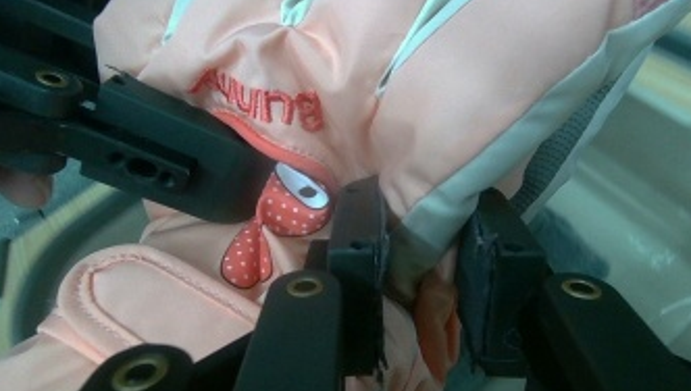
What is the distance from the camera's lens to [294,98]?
3.56 inches

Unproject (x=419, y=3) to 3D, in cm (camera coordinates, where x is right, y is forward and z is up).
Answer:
(1.3, 8.1, 3.5)

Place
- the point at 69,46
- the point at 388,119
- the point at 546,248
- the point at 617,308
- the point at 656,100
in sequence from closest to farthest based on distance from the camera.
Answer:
the point at 617,308 < the point at 388,119 < the point at 69,46 < the point at 656,100 < the point at 546,248

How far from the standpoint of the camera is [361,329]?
74mm

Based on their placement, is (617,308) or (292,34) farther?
(292,34)

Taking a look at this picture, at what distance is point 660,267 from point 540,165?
143 millimetres

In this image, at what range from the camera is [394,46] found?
84 millimetres

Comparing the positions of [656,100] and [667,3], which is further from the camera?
[656,100]

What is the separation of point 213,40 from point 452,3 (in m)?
0.048

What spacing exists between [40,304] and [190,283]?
248mm

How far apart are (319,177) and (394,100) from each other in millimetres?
22

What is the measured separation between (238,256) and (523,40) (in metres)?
0.070

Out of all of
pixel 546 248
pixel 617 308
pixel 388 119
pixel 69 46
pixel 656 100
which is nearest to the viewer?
pixel 617 308

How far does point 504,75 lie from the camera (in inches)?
2.88

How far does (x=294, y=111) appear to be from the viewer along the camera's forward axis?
0.090 meters

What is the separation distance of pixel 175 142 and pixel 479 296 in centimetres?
6.2

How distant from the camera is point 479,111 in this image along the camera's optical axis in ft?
0.247

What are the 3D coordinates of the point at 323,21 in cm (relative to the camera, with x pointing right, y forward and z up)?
(-0.4, 8.8, 3.4)

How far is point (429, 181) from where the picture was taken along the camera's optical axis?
0.270 ft

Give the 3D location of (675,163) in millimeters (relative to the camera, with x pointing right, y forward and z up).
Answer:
(150, 196, 15)

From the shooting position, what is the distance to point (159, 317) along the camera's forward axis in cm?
9.5

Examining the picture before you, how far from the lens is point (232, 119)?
0.094 meters

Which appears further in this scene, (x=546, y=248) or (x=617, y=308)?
(x=546, y=248)
